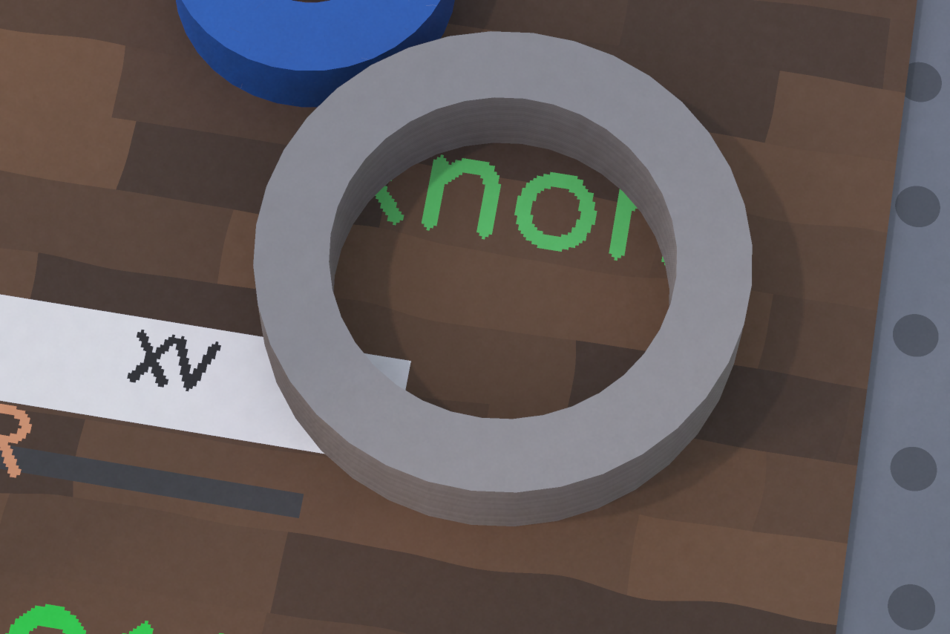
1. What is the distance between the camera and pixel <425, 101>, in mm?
652
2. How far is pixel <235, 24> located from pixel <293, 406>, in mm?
90
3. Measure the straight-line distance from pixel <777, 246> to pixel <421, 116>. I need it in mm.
87
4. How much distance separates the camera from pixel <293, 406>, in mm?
643
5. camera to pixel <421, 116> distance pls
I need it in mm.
651
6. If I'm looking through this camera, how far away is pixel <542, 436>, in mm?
623
